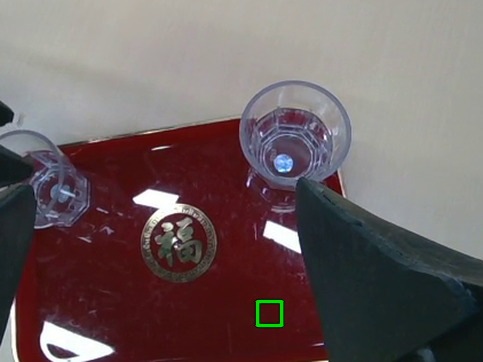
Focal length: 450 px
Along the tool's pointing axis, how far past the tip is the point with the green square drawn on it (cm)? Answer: 2.1
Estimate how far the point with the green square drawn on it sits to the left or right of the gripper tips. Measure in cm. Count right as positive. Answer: 6.6
